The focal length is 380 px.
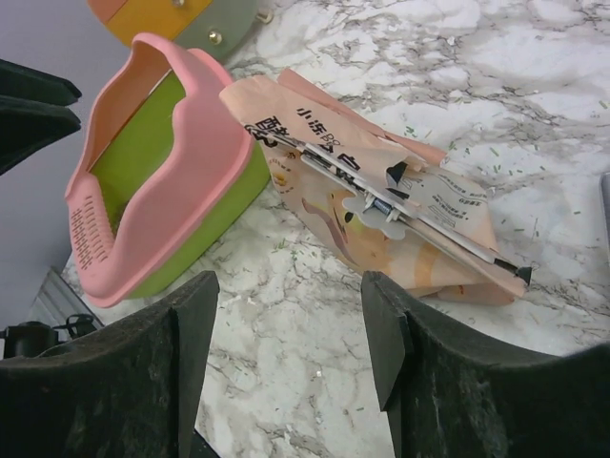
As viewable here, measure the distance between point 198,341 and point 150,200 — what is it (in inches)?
13.42

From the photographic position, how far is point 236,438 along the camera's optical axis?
436mm

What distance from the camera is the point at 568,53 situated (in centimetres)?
35.9

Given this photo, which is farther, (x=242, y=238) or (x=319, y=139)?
(x=242, y=238)

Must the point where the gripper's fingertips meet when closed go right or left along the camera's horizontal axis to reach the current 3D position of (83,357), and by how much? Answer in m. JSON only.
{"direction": "left", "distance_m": 0.033}

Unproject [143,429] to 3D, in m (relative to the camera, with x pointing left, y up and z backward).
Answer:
(0.035, -0.043, -0.080)

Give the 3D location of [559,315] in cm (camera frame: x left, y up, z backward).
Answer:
(-20.8, -7.0, -30.6)

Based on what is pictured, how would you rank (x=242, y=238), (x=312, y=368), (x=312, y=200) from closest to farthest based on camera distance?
(x=312, y=200) → (x=312, y=368) → (x=242, y=238)

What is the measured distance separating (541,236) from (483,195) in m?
0.090

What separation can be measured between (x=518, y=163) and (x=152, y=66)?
502mm

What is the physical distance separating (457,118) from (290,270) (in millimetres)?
256

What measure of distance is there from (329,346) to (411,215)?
8.85 inches

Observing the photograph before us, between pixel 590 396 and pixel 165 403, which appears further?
pixel 165 403

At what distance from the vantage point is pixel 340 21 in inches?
21.16

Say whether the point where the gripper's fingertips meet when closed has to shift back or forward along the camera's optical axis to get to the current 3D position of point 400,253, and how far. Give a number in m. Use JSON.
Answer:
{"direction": "forward", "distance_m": 0.132}

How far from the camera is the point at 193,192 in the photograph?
17.31 inches

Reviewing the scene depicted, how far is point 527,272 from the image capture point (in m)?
0.240

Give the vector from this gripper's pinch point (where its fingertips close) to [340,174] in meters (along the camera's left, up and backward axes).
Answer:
(-0.031, 0.058, -0.115)

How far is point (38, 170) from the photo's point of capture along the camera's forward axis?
0.710m

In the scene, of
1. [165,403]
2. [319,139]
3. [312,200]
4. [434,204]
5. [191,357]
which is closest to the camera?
[165,403]

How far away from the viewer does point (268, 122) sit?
317 mm

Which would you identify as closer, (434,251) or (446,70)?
(434,251)

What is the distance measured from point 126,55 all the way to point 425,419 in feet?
2.862

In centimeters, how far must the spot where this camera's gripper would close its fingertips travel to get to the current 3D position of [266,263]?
34.0

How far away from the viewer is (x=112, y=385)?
6.7 cm

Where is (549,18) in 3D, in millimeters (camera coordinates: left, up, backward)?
(-248, 217, -379)

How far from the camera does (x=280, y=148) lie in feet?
1.022
